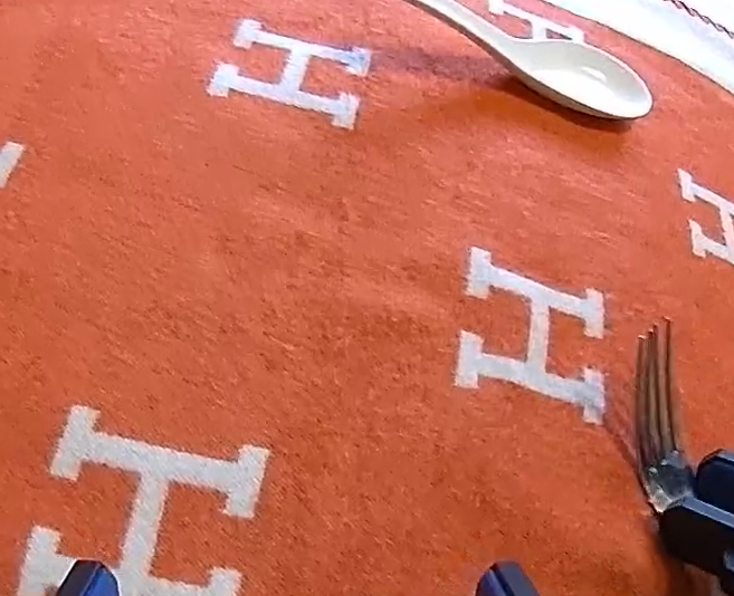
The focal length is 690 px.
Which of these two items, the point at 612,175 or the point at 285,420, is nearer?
the point at 285,420

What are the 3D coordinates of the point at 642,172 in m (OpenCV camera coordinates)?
(0.105, -0.050, 0.246)

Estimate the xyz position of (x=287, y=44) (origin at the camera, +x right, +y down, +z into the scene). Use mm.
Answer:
(-25, -87, 223)

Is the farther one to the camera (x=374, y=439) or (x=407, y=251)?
(x=407, y=251)

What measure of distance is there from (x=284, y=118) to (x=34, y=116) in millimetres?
74

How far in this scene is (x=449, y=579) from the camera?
146 millimetres

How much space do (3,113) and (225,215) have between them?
7.5 cm

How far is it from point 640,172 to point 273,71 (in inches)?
5.44

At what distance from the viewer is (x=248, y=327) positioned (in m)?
0.164

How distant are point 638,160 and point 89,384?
210 mm

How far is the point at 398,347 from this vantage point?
0.173 meters

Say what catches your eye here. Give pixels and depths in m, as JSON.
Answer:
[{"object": "fork", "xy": [658, 416], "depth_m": 0.187}]

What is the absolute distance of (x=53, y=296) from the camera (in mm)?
153

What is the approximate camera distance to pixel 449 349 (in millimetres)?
177

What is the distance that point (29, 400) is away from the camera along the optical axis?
139mm

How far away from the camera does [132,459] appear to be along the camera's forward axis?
13.9 centimetres

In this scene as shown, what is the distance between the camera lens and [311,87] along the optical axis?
0.701 feet

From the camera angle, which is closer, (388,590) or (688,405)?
(388,590)
